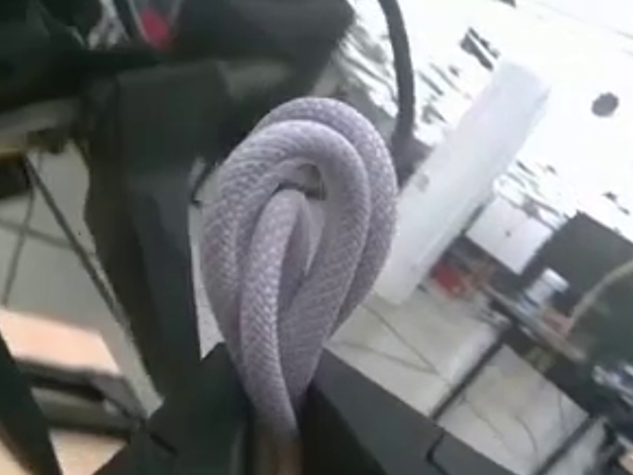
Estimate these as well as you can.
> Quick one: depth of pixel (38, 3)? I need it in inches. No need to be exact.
6 in
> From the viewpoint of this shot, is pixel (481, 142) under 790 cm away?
Yep
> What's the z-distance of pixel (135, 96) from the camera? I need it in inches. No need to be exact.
6 in
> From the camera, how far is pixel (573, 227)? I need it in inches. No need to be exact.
134 in
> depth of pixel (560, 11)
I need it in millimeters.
4289 mm
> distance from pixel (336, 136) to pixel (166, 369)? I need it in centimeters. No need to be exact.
8 cm
